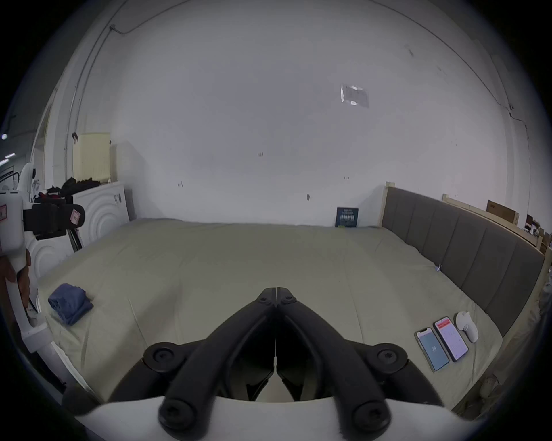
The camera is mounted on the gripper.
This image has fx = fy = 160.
**Question:** Depth check: is the point at (237, 175) in front of the point at (223, 231) from the camera's point of view?
**Answer:** No.

**Question:** If I'm looking through this camera, how far away is the point at (189, 146)?
**Answer:** 40.6 inches.

**Question:** Say the depth of the point at (214, 142).
**Answer:** 40.3 inches.

**Question:** depth of the point at (309, 206)
**Answer:** 44.9 inches.

**Question:** In this picture, how far from the camera is the point at (212, 102)?
**Answer:** 36.4 inches.

**Question:** Work out how far the point at (301, 156) is from the camera's viewpoint.
**Answer:** 40.7 inches.

